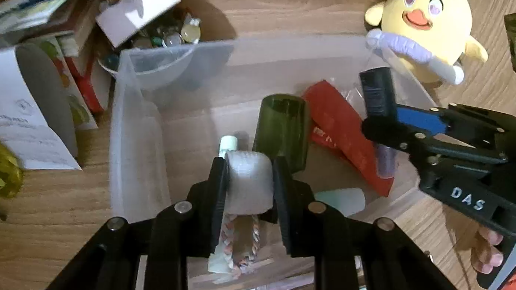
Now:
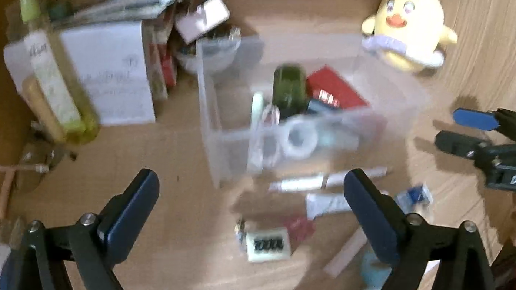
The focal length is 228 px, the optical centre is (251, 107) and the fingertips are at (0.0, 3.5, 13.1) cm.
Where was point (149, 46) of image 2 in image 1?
[54, 62]
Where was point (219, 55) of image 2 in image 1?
[161, 67]
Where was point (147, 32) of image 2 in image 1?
[44, 44]
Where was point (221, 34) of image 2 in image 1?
[171, 24]
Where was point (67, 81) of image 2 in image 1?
out of view
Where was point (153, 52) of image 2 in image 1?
[63, 70]
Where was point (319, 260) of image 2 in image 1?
out of view
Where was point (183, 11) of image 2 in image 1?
out of view
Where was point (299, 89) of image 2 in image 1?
[296, 136]
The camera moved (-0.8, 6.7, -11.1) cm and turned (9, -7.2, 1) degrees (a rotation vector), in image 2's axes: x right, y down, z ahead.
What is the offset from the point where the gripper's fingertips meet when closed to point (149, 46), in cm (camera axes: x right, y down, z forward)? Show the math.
In image 1: (54, 62)
Lens distortion: large, but it mostly cancels out here
With the camera's turn undone = (54, 62) rotated by (-9, 7.2, -1) degrees = (102, 104)
Disparity in y = 104 − 46 = 58 px
Pixels from centre = 104 − 107 = -3 px
Depth = (focal length × move down − pixels from centre × move ahead) / disparity = (228 × 6.7 − (-3) × (-11.1)) / 58 = (1527.6 − 33.3) / 58 = 1494.3 / 58 = 25.8 cm
Right of the camera ≈ -12.8 cm
Down from the camera ≈ -7.7 cm
Offset = (right, down, depth) − fingertips = (-12.8, -7.7, 25.8) − (0.0, 3.5, 13.1) = (-12.8, -11.2, 12.7) cm
Between the fingers? no
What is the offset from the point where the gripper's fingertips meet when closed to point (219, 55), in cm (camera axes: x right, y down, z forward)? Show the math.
In image 1: (161, 67)
Lens distortion: small
With the camera's turn undone = (161, 67) rotated by (-9, 7.2, -1) degrees = (193, 105)
Disparity in y = 105 − 55 = 50 px
Pixels from centre = 105 − 107 = -2 px
Depth = (focal length × move down − pixels from centre × move ahead) / disparity = (228 × 6.7 − (-2) × (-11.1)) / 50 = (1527.6 − 22.2) / 50 = 1505.4 / 50 = 30.1 cm
Right of the camera ≈ -4.4 cm
Down from the camera ≈ -7.0 cm
Offset = (right, down, depth) − fingertips = (-4.4, -7.0, 30.1) − (0.0, 3.5, 13.1) = (-4.4, -10.5, 17.0) cm
Between the fingers? no
